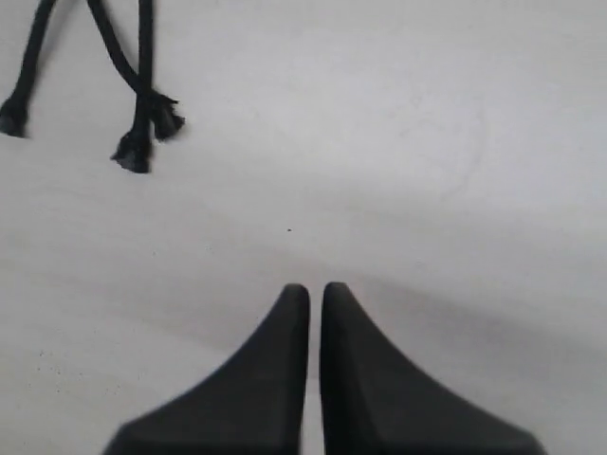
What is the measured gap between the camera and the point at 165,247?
0.904ft

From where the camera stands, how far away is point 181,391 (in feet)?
0.92

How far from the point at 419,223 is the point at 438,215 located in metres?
0.01

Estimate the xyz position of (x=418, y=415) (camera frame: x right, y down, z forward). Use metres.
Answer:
(0.015, 0.027, 0.061)

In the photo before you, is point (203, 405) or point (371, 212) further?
point (371, 212)

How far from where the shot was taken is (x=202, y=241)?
10.64 inches

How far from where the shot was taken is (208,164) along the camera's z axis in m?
0.27

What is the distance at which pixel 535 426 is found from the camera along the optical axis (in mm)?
240

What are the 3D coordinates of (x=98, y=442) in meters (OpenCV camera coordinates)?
(-0.129, 0.147, 0.297)

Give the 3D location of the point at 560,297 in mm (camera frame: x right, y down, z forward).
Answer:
(127, 44, 232)

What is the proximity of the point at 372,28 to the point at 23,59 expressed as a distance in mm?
205

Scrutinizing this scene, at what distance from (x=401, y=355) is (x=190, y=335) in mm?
217

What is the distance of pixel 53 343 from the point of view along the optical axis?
29.7cm

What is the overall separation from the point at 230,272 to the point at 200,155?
6.9 cm

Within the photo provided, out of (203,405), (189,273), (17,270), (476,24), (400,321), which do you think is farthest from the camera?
(17,270)

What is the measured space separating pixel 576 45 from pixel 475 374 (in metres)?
0.17

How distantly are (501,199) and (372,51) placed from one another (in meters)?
0.10

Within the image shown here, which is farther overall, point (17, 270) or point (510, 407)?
point (17, 270)

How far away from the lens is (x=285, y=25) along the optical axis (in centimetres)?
24.7

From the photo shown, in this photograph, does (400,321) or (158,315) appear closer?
(400,321)

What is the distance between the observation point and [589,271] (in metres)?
0.23

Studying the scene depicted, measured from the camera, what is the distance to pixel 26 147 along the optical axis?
28.9 centimetres

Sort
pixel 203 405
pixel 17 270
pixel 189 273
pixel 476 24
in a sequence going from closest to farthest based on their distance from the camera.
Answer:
1. pixel 203 405
2. pixel 476 24
3. pixel 189 273
4. pixel 17 270
